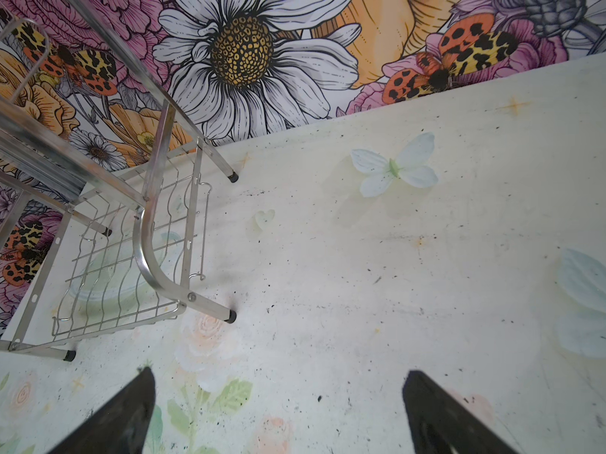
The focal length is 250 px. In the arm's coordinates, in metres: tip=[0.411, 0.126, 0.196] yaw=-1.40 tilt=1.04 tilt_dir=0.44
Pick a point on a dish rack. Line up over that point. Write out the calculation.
Dish rack: pixel (136, 233)
Where the gripper would land: (356, 391)
Gap right in the picture ≈ -0.155 m
Gap up in the picture ≈ 0.118 m
Picture right, in the arm's axes = (cos(yaw), sin(yaw)) = (cos(-1.40), sin(-1.40)) = (0.170, -0.985)
Picture up, in the arm's axes = (-sin(yaw), cos(yaw)) = (0.985, 0.170)
Move = gap right · picture right + gap up · picture up = -0.155 · (0.170, -0.985) + 0.118 · (0.985, 0.170) = (0.090, 0.173) m
Goal = tip + move = (0.411, 0.126) + (0.090, 0.173) = (0.501, 0.299) m
Distance to move = √(0.090² + 0.173²) = 0.195 m
Lined up to begin with (within 0.02 m)? 0.195 ≥ 0.02, so no
